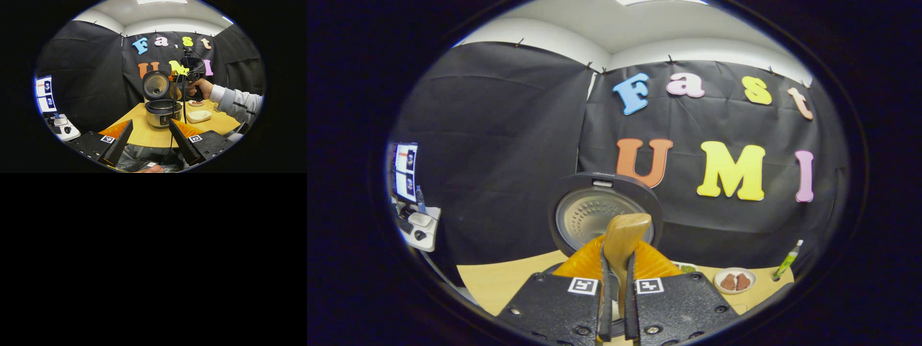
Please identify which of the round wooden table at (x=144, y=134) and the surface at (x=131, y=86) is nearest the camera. the round wooden table at (x=144, y=134)
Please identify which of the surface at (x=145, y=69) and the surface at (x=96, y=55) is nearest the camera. the surface at (x=96, y=55)
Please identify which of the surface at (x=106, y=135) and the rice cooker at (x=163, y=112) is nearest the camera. the surface at (x=106, y=135)
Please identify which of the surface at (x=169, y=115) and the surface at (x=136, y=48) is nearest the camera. the surface at (x=169, y=115)
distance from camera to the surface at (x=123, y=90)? about 42.4in
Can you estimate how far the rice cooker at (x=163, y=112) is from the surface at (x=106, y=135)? about 13.3in
